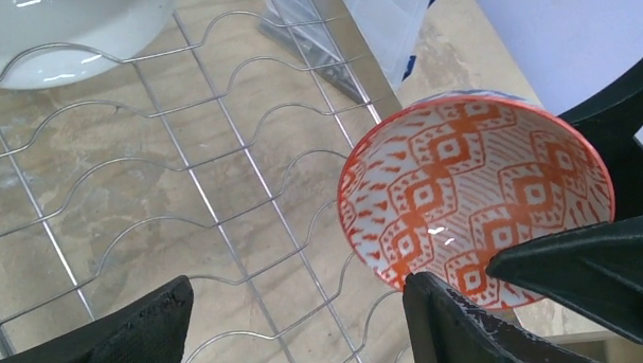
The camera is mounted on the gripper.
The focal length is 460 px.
1. If I'm looking through this camera, how far away is the spot at (297, 351) in cm? Leave out the unit.
31.7
2. How much depth separates the spot at (428, 331) from the spot at (302, 22) in cm? Leave out the unit.
24.9
3. What's the range from the camera to the spot at (1, 248) in cm? Leave out the unit.
25.4
4. From this vantage point, how far off is the spot at (496, 163) in cm? Leave out the unit.
19.3
5. I'd like the distance from the camera to the spot at (114, 191). Give it in cm. Leave out the unit.
29.6
6. From this vantage point, how far off is the spot at (196, 162) in cm? Leave out the unit.
33.2
7. Compute the norm of the vector from the spot at (114, 191) to the spot at (428, 331). Give it in cm. Leave out the unit.
24.0
8. How far apart are the spot at (1, 248) and the spot at (297, 351) in real space, point to point in cm? Leave out the unit.
19.3
